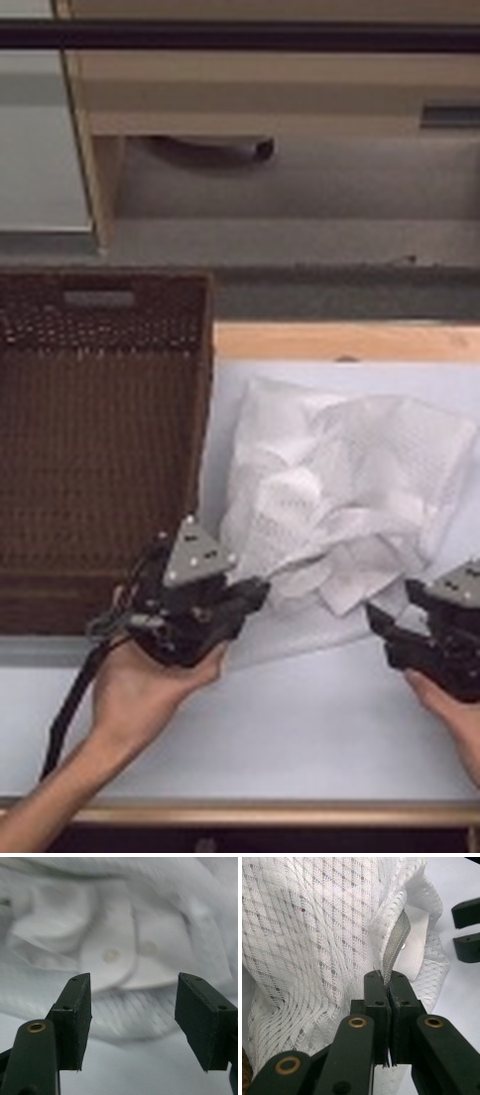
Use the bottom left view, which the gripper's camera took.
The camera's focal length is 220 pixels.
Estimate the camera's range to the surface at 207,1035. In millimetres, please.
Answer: 70 mm.
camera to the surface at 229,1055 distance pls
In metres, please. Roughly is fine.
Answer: 0.07 m.
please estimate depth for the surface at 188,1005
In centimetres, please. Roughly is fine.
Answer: 8 cm.
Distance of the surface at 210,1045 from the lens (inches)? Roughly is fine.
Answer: 3 in.
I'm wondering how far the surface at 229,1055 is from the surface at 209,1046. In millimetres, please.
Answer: 6 mm.
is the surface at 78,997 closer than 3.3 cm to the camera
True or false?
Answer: False.
